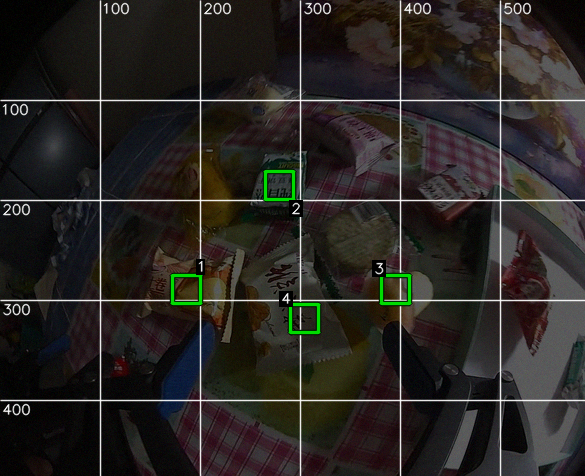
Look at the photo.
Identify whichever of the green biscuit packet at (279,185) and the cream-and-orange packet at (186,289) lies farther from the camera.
the green biscuit packet

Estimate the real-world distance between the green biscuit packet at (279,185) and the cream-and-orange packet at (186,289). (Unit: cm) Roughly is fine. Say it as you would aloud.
eleven centimetres

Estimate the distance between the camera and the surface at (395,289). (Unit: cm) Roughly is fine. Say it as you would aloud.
twelve centimetres

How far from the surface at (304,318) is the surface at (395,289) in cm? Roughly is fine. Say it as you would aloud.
six centimetres

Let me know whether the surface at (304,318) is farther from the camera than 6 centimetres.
yes

